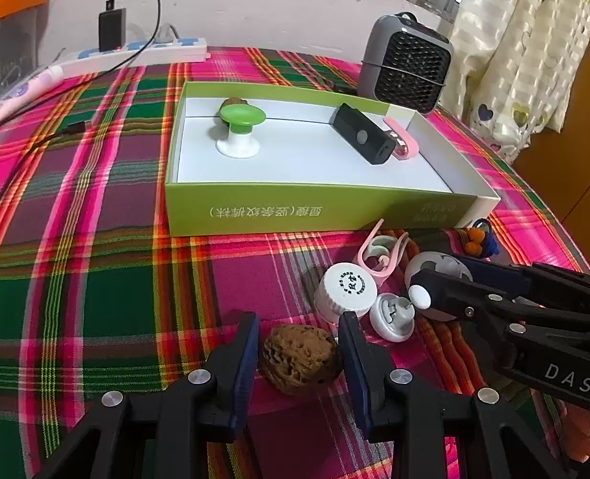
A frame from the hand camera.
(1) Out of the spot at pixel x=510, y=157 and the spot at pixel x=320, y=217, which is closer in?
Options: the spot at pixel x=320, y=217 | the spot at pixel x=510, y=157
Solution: the spot at pixel x=320, y=217
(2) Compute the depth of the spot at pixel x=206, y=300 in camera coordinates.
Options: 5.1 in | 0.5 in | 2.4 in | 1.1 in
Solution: 5.1 in
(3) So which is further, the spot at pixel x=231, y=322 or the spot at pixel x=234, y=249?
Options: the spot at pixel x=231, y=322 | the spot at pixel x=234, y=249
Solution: the spot at pixel x=234, y=249
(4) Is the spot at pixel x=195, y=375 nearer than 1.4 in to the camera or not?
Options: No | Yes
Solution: No
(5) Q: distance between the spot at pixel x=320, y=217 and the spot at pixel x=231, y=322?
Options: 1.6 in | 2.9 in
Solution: 2.9 in
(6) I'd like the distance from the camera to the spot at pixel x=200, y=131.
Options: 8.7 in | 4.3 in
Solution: 8.7 in
